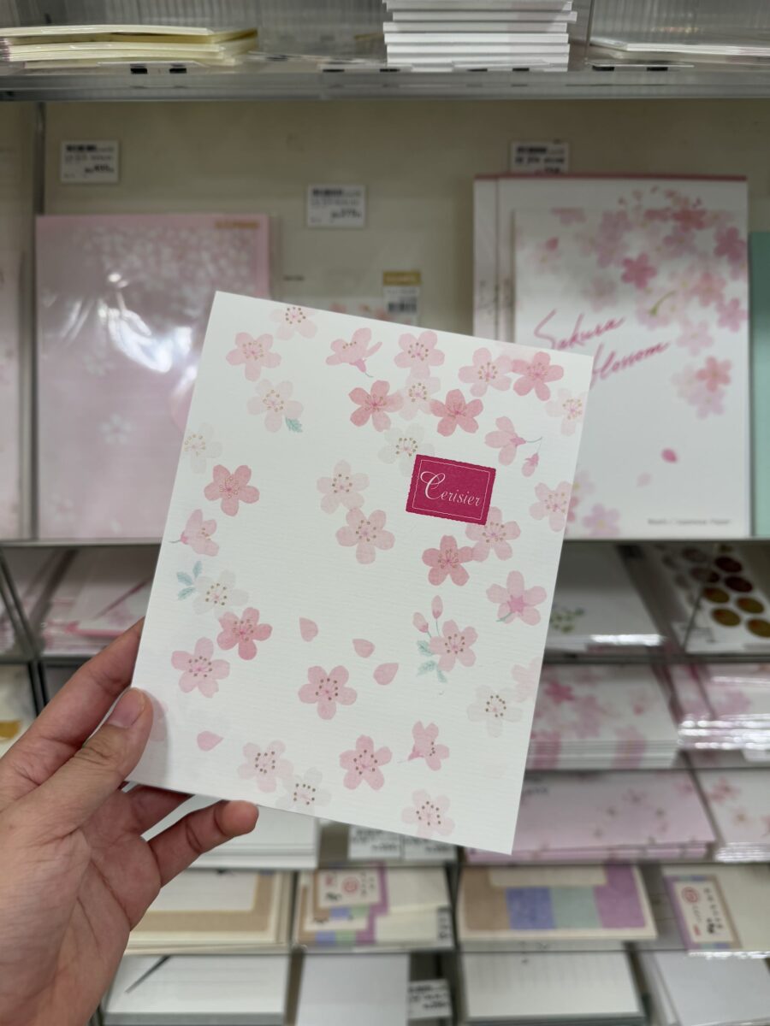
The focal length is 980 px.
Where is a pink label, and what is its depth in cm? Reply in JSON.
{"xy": [451, 489], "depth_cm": 43.5}
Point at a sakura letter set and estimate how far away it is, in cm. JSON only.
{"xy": [359, 573], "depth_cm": 43.4}
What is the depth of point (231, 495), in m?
0.441
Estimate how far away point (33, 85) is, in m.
0.468
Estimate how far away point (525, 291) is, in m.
0.552
